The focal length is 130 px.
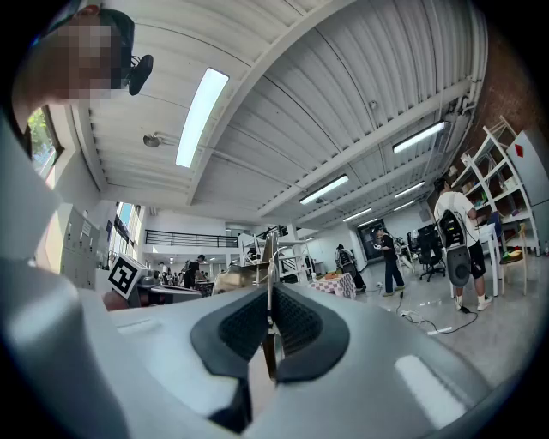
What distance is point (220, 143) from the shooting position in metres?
1.617

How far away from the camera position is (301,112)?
1.372 metres

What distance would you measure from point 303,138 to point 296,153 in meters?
0.318

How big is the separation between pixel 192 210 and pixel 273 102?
264.7cm

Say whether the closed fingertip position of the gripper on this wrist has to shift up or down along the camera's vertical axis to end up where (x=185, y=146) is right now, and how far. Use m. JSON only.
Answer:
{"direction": "up", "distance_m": 0.867}

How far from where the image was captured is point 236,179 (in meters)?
2.414

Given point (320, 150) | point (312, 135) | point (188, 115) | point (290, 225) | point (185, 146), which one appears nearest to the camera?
point (188, 115)

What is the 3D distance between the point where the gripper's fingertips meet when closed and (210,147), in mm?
1806

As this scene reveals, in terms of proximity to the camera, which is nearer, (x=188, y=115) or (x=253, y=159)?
(x=188, y=115)

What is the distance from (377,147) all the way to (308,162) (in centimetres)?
151.5

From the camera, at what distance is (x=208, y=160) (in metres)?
1.588

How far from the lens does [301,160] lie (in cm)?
222.1

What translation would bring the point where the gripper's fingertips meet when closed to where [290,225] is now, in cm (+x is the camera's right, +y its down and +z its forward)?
(58.8, 15.9, 451.5)

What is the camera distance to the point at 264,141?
1728mm

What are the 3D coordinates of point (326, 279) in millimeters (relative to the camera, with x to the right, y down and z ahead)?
(1040, 1197, 2342)

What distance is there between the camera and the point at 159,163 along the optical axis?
5.165 ft

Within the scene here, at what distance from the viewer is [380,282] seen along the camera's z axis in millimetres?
2984

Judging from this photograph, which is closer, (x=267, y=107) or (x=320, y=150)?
(x=267, y=107)

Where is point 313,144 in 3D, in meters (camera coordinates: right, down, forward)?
(0.643, -1.241, 1.891)

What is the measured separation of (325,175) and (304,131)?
1000 millimetres

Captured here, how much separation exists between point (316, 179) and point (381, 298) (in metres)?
2.952

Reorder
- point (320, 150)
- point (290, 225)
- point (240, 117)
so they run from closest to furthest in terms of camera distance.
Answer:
1. point (240, 117)
2. point (320, 150)
3. point (290, 225)

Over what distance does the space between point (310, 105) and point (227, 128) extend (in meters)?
1.105

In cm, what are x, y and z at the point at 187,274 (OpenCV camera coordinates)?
(-254.9, 161.0, 321.3)

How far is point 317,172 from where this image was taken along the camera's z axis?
7.971 feet

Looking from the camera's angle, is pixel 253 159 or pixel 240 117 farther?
pixel 253 159

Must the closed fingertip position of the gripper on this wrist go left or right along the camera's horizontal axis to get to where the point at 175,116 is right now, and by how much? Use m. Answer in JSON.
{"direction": "left", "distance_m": 1.159}
